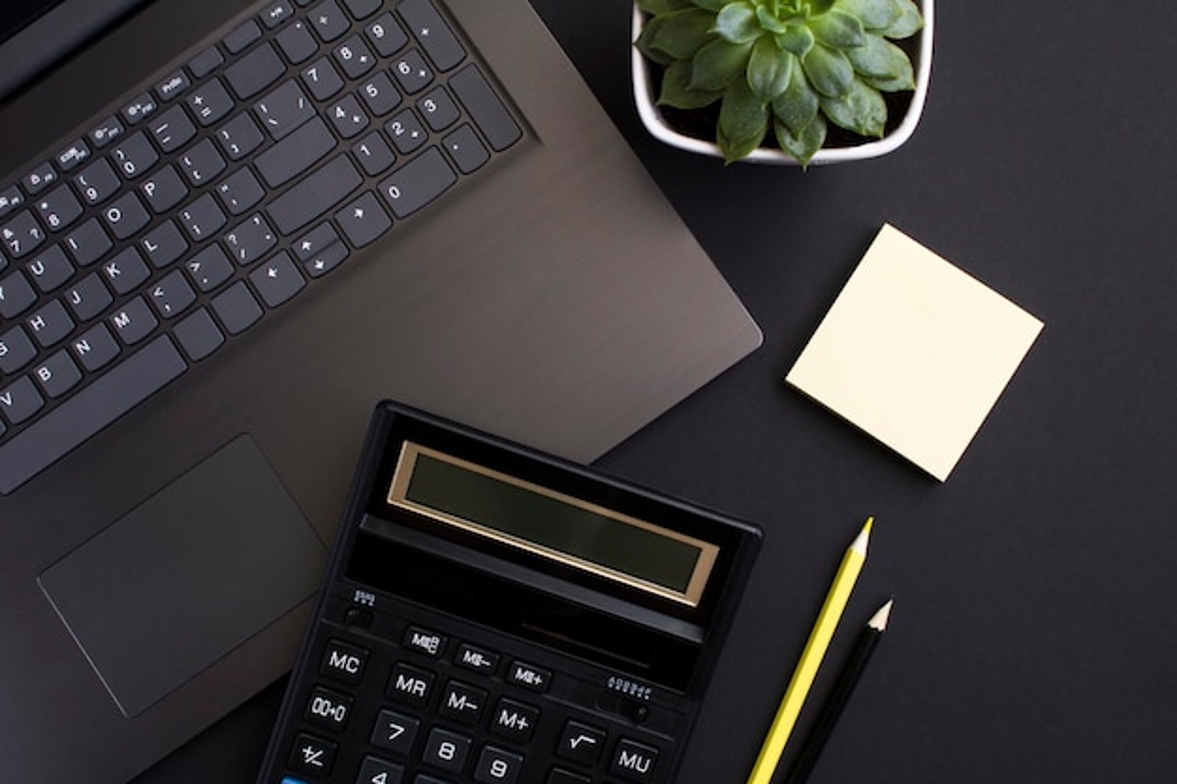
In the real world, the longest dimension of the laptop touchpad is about 10.0 cm.
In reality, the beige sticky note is 7.6 cm wide.
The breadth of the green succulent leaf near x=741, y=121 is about 1.7 cm.
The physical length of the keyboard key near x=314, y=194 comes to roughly 3.8 cm.
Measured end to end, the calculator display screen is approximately 12.8 cm.
